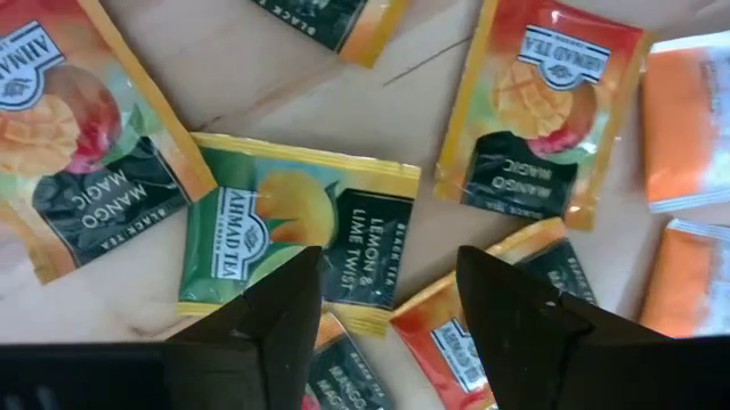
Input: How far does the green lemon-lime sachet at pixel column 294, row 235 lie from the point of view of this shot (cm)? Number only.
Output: 12.7
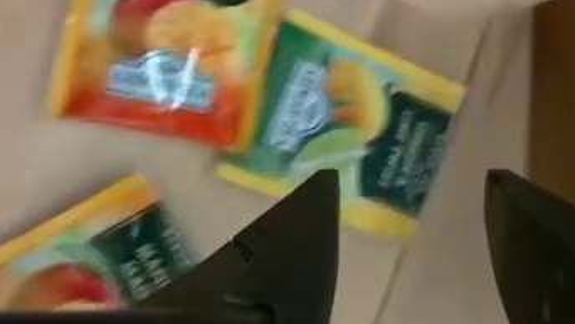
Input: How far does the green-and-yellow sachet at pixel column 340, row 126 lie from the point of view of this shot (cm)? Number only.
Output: 20.2
